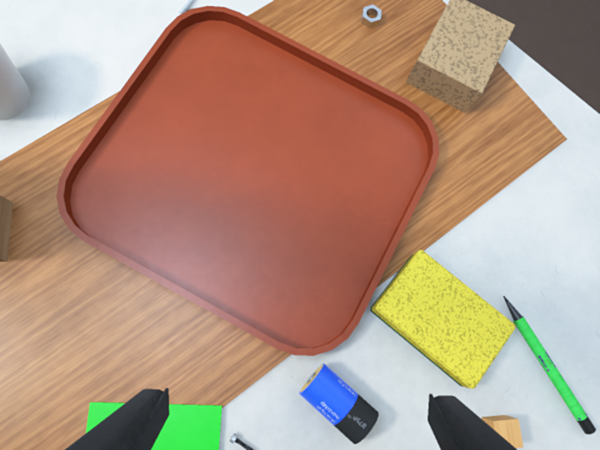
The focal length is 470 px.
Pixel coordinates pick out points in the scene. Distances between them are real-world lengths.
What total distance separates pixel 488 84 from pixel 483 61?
4.9cm

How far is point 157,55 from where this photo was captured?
1.524 feet

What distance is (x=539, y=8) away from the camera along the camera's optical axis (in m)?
1.45

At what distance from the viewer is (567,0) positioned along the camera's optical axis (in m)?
1.46

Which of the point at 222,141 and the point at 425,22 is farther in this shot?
the point at 425,22

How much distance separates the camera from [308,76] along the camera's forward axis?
481mm

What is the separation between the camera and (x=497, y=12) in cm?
143.1

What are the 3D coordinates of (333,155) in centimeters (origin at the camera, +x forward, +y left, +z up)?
(46.2, -3.3, 6.9)

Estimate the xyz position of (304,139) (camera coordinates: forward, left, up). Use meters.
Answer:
(0.464, -0.005, 0.084)

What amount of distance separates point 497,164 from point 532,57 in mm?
1140

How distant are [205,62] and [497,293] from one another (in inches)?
14.42

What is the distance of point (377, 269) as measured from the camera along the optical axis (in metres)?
0.42

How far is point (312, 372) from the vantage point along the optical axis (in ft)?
1.37

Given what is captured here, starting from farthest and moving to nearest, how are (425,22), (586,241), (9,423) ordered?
(425,22) > (586,241) > (9,423)

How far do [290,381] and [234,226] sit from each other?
14.9 centimetres

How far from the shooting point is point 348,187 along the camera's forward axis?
1.493 ft

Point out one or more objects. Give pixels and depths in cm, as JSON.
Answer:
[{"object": "nut", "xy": [373, 12], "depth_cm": 50.3}, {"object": "sponge", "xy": [443, 319], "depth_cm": 41.0}, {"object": "block", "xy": [506, 428], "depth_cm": 39.6}, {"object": "pen", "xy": [551, 370], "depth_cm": 42.4}, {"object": "battery", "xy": [339, 404], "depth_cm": 38.1}, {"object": "box", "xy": [461, 54], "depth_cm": 45.5}]

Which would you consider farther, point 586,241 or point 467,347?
point 586,241
